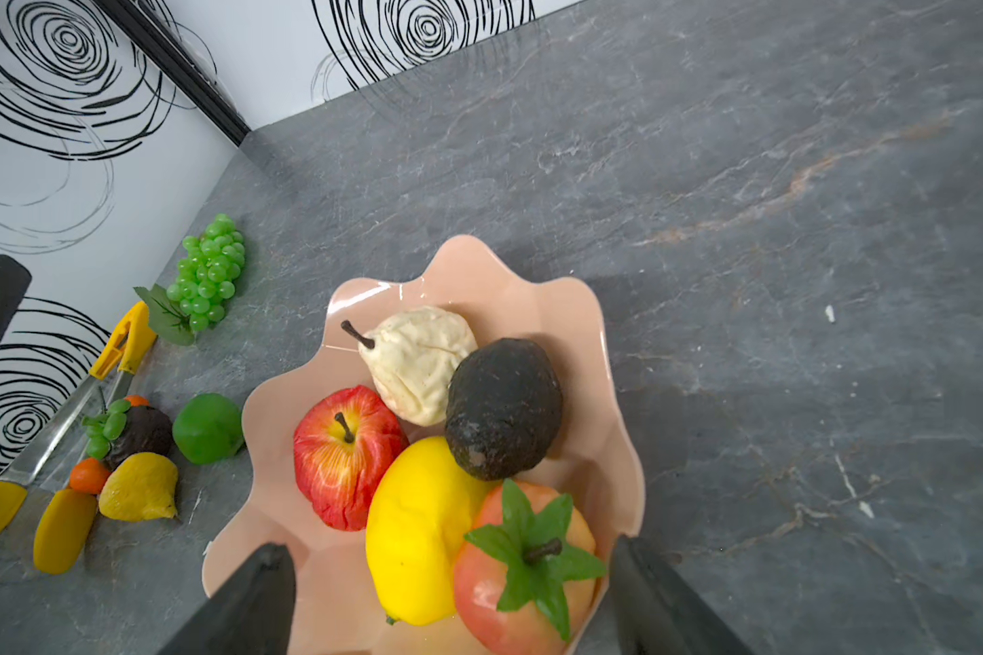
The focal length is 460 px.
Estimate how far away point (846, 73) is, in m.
0.30
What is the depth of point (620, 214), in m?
0.33
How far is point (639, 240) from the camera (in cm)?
31.2
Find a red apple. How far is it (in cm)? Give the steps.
Position in the image: (345, 455)
Opposite edges: (295, 429), (383, 475)
Size in the image = sqrt((383 - 295)**2 + (475 - 429)**2) = 99 px
Real size ~ 5.5 cm
Depth = focal length * real size / size in the image = 460 * 5.5 / 99 = 25.6 cm
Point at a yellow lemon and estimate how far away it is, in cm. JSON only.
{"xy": [419, 531], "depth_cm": 21.3}
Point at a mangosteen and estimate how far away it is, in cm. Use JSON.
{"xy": [141, 429], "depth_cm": 41.6}
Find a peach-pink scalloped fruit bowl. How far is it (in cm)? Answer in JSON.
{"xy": [472, 265], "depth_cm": 29.4}
